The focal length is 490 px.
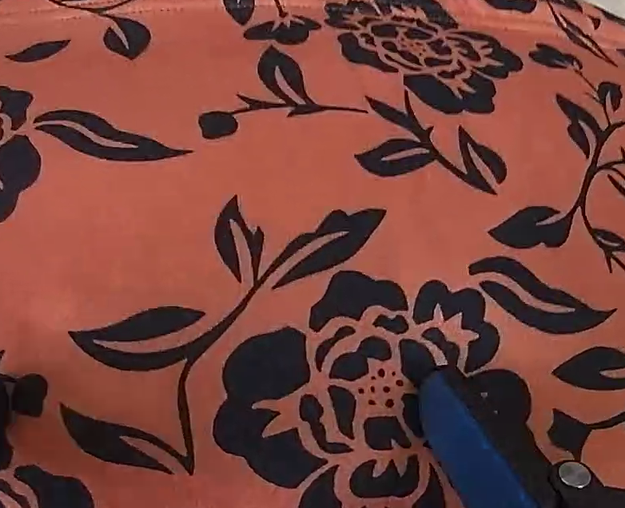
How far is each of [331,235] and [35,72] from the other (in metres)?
0.119

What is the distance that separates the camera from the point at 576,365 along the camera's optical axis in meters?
0.112

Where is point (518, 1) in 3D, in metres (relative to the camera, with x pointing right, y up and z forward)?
(0.103, 0.114, 0.195)

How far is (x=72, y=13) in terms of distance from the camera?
6.40 inches

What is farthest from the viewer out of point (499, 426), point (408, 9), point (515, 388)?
point (408, 9)

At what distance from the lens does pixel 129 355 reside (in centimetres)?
10.2

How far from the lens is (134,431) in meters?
0.095

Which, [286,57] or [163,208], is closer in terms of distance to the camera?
[163,208]

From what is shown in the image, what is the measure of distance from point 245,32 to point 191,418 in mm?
133

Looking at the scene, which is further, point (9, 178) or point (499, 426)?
point (9, 178)

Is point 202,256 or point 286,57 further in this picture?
point 286,57

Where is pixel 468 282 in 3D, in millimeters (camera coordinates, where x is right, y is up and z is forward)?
(40, -7, 121)

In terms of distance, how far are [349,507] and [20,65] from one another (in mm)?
176

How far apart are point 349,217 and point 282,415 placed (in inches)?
2.08

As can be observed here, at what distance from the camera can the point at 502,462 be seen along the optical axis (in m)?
0.077

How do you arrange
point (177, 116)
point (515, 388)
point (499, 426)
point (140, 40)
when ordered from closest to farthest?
point (499, 426) < point (515, 388) < point (177, 116) < point (140, 40)

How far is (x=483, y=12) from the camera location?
0.619ft

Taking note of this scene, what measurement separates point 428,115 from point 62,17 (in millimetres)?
145

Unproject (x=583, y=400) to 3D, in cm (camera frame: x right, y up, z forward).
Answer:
(7.0, -3.6, 10.7)

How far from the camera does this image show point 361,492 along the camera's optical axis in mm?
94

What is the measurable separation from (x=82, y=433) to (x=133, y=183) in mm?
66

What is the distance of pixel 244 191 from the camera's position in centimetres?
12.6

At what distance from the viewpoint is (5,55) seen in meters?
0.149
